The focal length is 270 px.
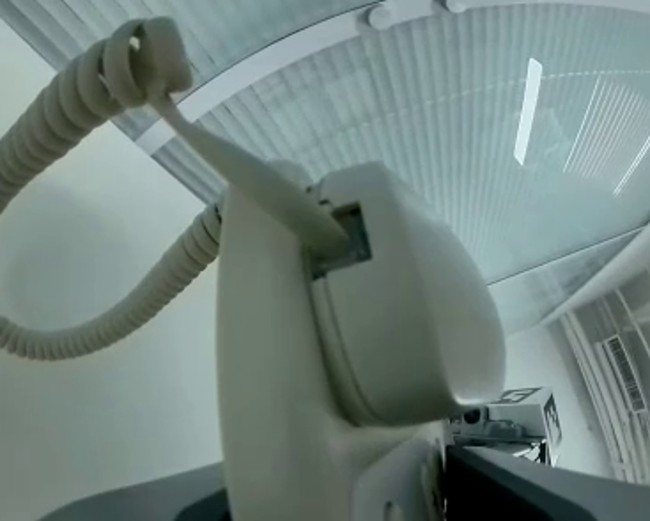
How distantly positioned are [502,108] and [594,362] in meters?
3.113

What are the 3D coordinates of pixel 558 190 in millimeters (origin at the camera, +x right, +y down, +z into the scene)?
(622, -233, 574)

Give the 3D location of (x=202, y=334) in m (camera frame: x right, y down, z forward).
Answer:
(-0.145, 0.080, 0.302)

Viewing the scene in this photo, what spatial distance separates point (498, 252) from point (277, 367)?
96.7 cm

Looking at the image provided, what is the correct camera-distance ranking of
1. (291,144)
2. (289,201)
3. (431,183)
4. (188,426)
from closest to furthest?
(289,201)
(188,426)
(291,144)
(431,183)

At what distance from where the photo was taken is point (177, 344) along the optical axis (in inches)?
10.37

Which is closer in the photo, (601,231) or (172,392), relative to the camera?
(172,392)

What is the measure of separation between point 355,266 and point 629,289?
340.8 centimetres

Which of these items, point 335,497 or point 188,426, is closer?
point 335,497

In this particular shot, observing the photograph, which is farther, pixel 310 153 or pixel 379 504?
pixel 310 153

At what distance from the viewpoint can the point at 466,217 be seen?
24.71 inches

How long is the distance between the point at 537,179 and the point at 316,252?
734 millimetres

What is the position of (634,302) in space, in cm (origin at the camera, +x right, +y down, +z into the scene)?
(304.8, 21.6, 155.7)

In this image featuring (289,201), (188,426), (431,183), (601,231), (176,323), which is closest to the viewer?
(289,201)

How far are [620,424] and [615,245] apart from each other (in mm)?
2242

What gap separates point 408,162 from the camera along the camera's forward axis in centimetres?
47.5

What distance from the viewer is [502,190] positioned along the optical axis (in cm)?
55.9

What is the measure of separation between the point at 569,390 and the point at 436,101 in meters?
3.444

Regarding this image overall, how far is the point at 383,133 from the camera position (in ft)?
1.394

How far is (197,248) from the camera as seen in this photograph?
7.9cm

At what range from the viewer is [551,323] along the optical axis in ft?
7.869

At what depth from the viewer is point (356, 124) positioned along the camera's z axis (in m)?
0.407

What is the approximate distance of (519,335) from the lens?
2.447 meters
